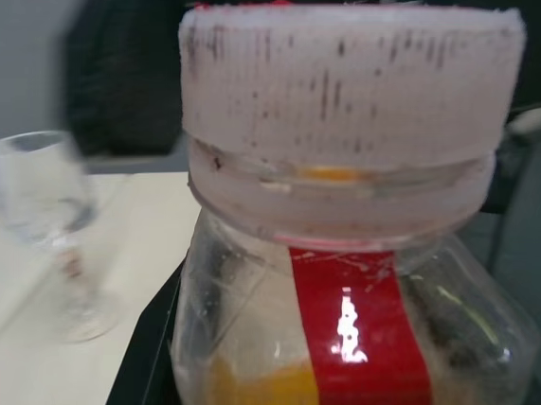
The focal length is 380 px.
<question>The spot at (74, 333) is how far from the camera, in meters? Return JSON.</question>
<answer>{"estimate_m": 0.322}</answer>
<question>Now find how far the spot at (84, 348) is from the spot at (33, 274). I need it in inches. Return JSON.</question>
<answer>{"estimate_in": 5.2}</answer>
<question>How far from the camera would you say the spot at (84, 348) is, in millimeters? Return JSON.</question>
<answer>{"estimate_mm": 309}</answer>
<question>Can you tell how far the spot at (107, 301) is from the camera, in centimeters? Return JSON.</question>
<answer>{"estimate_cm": 35.4}</answer>
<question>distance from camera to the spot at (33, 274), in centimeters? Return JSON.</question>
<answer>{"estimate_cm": 38.9}</answer>
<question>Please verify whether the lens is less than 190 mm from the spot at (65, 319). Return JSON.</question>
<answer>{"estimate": false}</answer>
